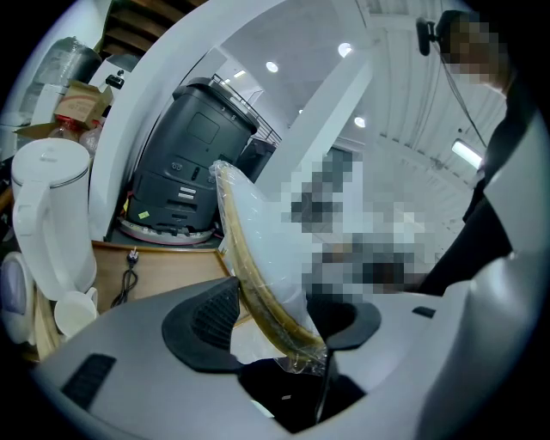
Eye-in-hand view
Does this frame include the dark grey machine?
yep

